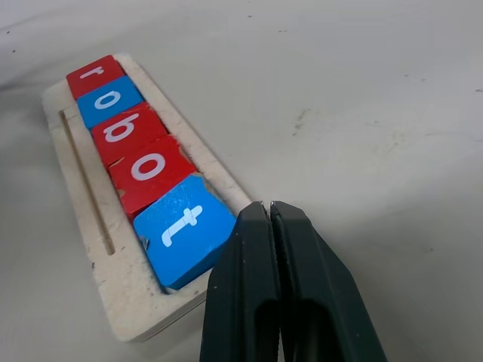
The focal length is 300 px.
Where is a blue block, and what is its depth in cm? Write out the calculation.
Position in the image: (185, 228)
Edges: (149, 260), (223, 204)
Size in pixels = sqrt((223 - 149)**2 + (260 - 204)**2) = 93 px
Physical size ~ 3.2 cm
Distance from the camera = focal length * physical size / size in pixels = 300 * 3.2 / 93 = 10.3 cm
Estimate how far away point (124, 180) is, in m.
0.122
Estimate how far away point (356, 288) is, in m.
0.066
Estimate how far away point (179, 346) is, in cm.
9.3
